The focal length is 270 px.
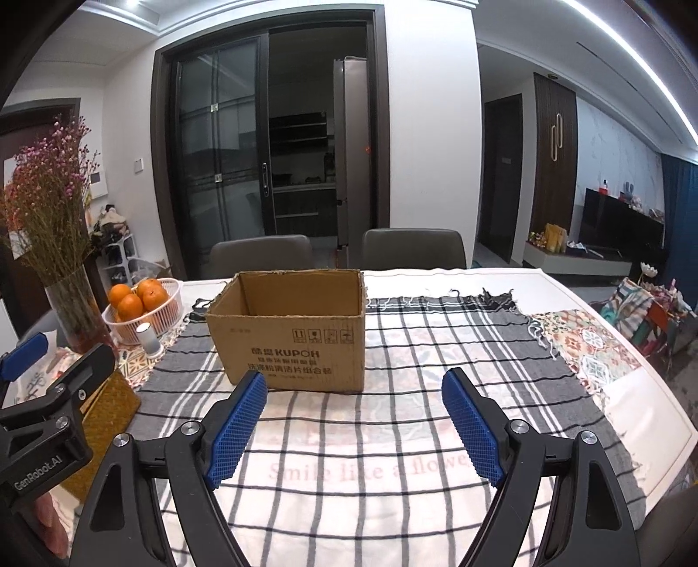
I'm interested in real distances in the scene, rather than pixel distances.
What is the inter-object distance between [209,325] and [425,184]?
4.876ft

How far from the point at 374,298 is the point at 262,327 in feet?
1.269

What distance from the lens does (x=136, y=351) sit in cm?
48.9

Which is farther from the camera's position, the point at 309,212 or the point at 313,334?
the point at 309,212

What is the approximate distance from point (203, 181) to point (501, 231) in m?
3.272

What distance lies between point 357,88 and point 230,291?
1.665 m

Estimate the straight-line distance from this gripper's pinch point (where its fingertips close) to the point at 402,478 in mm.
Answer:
247

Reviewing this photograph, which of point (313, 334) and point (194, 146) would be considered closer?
point (313, 334)

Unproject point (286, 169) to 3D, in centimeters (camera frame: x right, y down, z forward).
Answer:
(-92.6, -182.5, 336.9)

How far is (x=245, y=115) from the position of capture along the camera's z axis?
129.3cm

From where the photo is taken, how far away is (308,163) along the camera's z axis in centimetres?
336.1

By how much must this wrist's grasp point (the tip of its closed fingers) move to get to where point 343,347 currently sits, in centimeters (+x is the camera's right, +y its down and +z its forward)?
(-1.4, 2.7, 23.3)

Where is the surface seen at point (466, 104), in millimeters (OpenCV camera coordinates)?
(692, -1196, 1211)

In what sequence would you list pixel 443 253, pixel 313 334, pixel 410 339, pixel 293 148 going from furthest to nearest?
pixel 293 148, pixel 443 253, pixel 410 339, pixel 313 334

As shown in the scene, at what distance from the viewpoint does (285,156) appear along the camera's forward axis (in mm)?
3285

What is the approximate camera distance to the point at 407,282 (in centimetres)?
76.4

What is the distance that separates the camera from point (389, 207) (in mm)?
1543

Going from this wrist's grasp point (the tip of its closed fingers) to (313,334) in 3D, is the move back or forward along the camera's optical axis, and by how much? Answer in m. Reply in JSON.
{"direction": "forward", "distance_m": 0.222}

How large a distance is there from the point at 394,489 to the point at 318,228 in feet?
11.363

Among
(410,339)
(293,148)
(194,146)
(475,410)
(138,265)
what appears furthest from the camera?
(293,148)

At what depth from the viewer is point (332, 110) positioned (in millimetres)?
2854

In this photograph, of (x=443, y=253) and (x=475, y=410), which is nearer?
(x=475, y=410)

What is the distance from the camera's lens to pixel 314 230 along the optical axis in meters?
3.492

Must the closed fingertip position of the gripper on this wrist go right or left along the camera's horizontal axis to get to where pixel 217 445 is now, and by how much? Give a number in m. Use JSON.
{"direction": "left", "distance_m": 0.043}

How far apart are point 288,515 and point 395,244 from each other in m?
0.818

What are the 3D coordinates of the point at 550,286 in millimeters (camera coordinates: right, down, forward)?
(671, -48, 733)

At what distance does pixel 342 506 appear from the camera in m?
0.249
